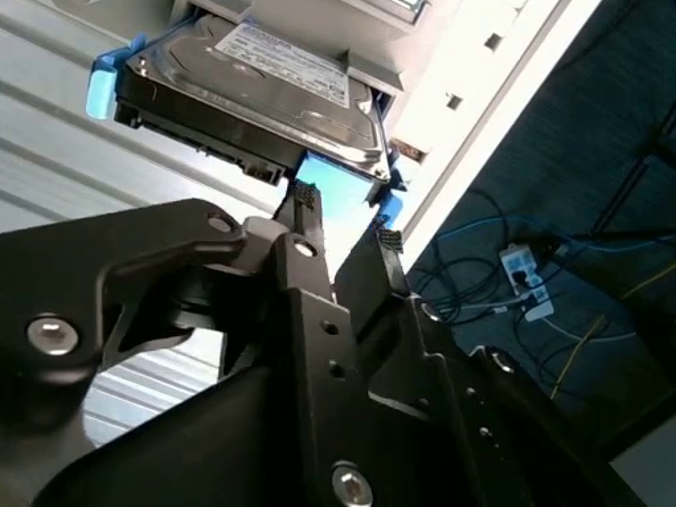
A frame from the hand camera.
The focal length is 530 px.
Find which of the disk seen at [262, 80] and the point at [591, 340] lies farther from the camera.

The point at [591, 340], I'd say.

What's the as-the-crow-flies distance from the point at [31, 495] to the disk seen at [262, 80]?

Somewhere around 180 millimeters.

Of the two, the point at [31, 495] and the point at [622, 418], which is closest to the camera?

The point at [31, 495], by the look of it.

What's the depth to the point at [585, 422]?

1641 millimeters or so.

